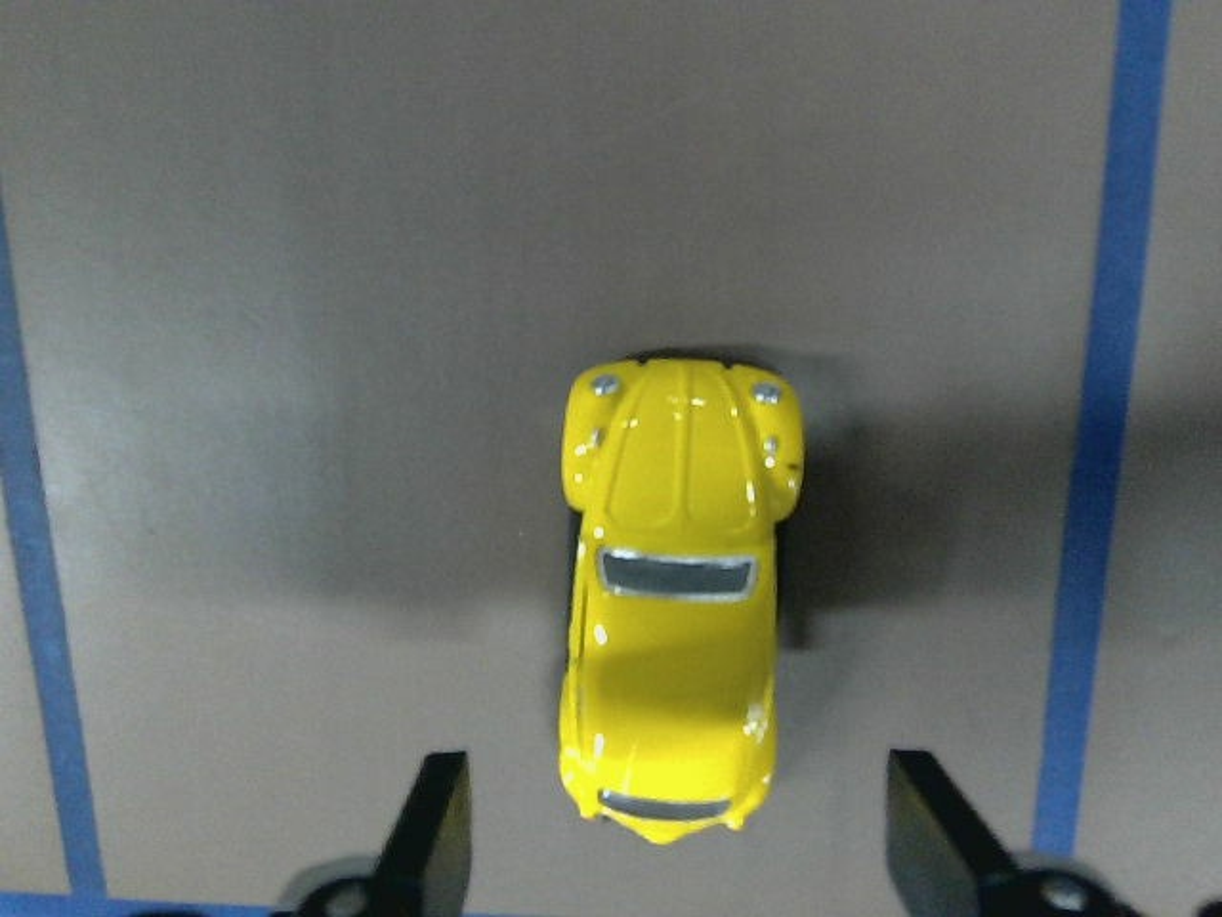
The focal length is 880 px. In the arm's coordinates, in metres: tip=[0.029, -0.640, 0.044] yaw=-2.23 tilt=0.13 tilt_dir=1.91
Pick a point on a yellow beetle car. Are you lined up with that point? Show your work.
Yellow beetle car: pixel (680, 463)
Where the gripper would land: (684, 757)
Error right in the image: about -0.001 m
Error up in the image: about 0.055 m
Image right, in the arm's axes = (cos(yaw), sin(yaw)) = (cos(-2.23), sin(-2.23)) = (-0.612, -0.790)
Image up, in the arm's axes = (-sin(yaw), cos(yaw)) = (0.790, -0.612)
Move = error right * image right + error up * image up = -0.001 * (-0.612, -0.790) + 0.055 * (0.790, -0.612) = (0.044, -0.033) m
New position = tip + move = (0.029, -0.640) + (0.044, -0.033) = (0.073, -0.673) m
Length of the move = sqrt(0.044^2 + (-0.033)^2) = 0.055 m
Lined up (within 0.02 m)? 0.055 >= 0.02, so no
